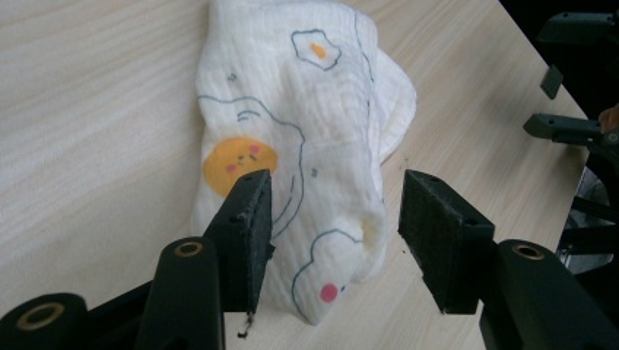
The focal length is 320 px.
How far off is the cloth at pixel (314, 110) from whoever took this picture? In centimeters, please. Roughly is fine. 15 centimetres.
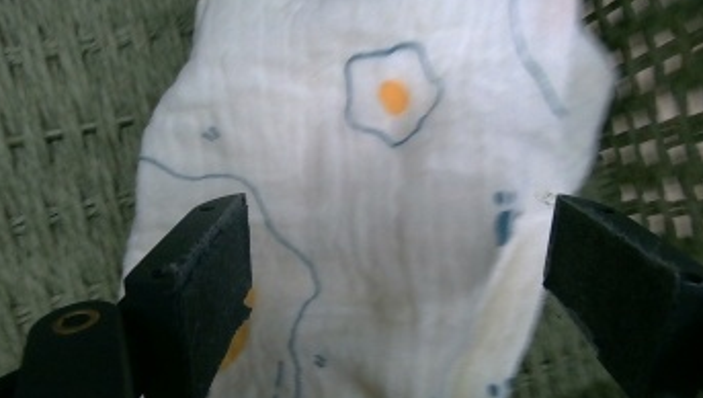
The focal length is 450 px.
How far off is point (255, 101) from whoever took this picture? In centimeters, please. Roughly is fine. 14 centimetres.
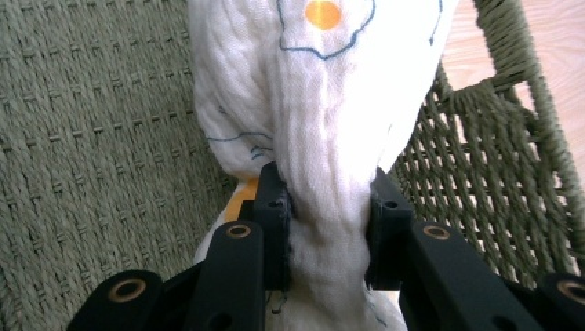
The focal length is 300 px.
How far off is the cloth at pixel (324, 137) from whoever took this picture? In centimeters, please. Roughly is fine. 8 centimetres.
